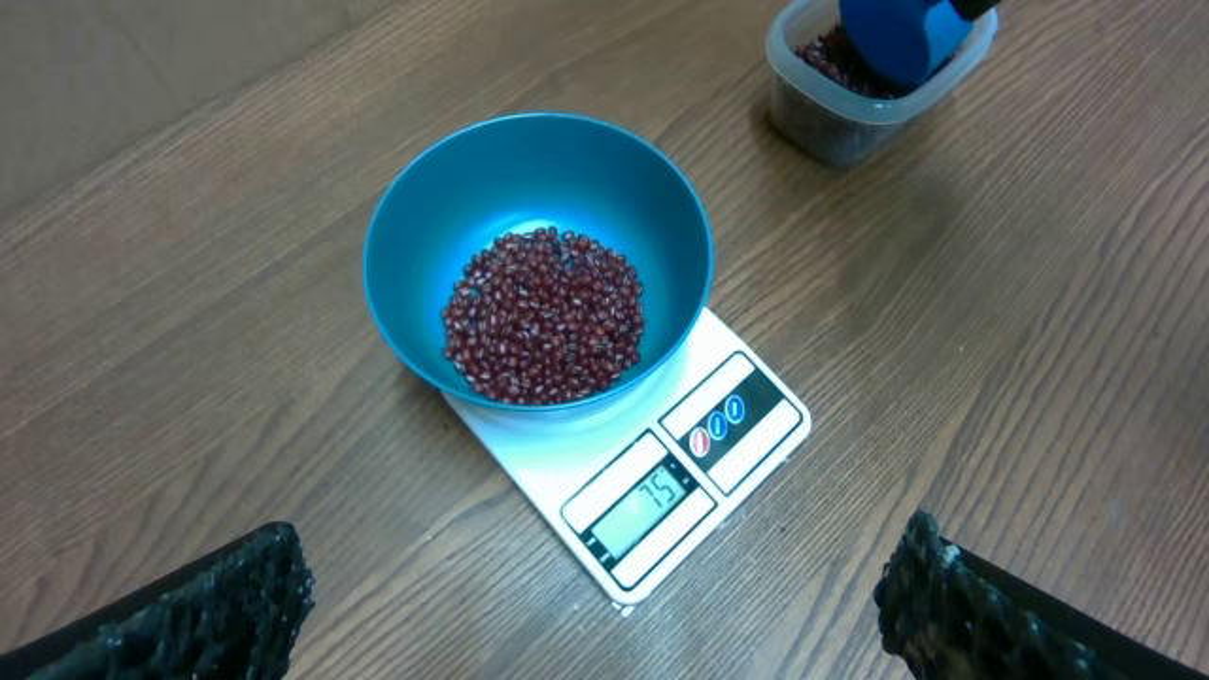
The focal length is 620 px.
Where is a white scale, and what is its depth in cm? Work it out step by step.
Position in the image: (635, 469)
Edge pixels: (535, 507), (736, 335)
Size in the image = sqrt((736 - 535)**2 + (507 - 335)**2) = 265 px
Actual size ~ 15.2 cm
Distance from the camera = focal length * actual size / size in the image = 620 * 15.2 / 265 = 35.6 cm
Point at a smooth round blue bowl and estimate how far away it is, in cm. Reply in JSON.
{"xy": [531, 170], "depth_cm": 35.7}
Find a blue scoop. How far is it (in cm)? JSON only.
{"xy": [909, 34], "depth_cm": 37.9}
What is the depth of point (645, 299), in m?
0.351
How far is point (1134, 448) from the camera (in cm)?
36.5
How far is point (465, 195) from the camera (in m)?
0.350
